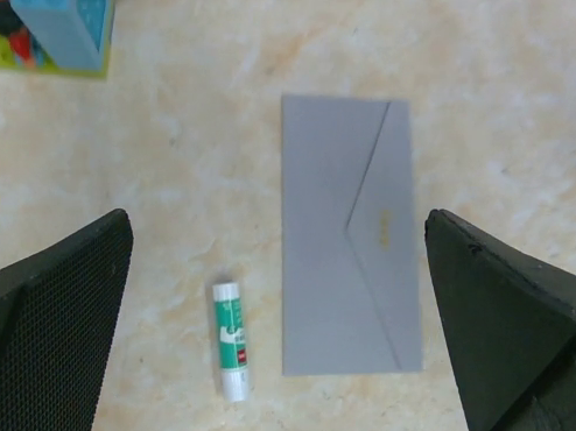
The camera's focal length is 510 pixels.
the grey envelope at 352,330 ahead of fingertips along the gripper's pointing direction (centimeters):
7.0
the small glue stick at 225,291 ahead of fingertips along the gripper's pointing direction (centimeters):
8.1
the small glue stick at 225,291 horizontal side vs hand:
left
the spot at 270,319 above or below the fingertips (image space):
below
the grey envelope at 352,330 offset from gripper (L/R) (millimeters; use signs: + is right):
57
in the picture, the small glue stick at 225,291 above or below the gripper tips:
below
